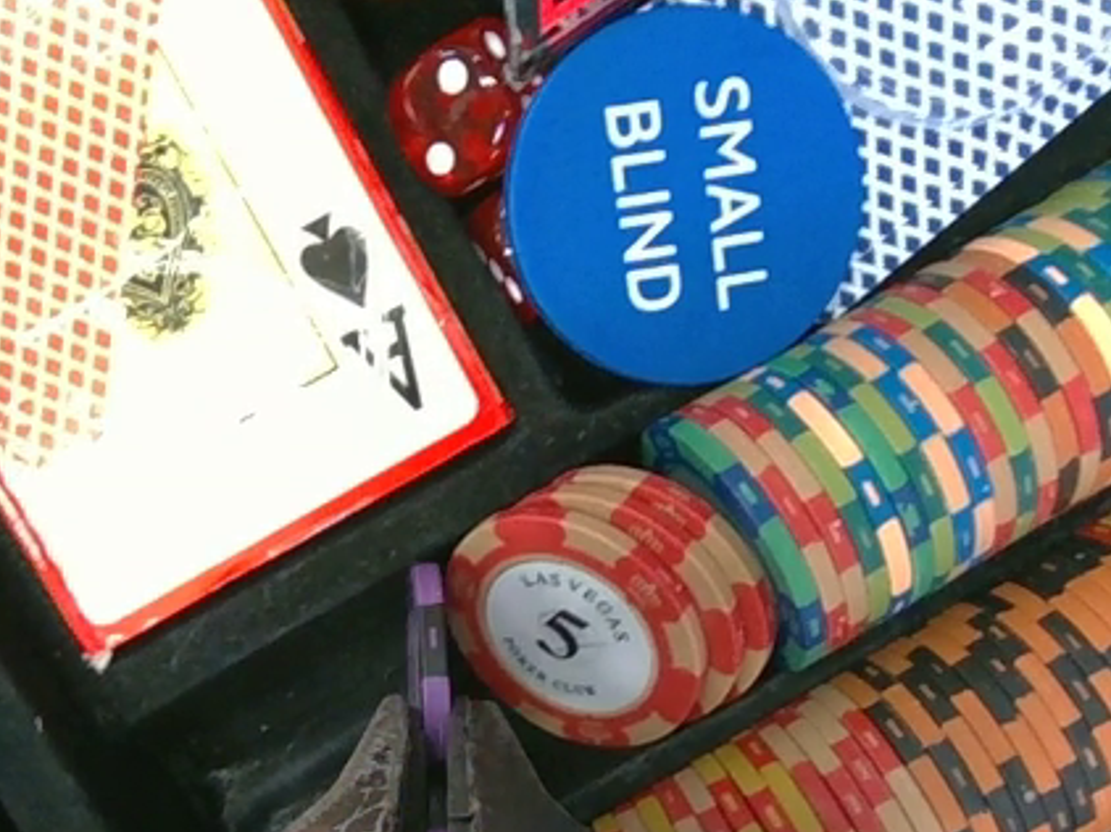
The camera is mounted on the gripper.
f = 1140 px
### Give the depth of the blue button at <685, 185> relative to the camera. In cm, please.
15.0 cm.

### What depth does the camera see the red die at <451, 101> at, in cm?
15.0 cm.

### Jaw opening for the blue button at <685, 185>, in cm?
4.8 cm.

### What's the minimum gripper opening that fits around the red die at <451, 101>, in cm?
1.7 cm.

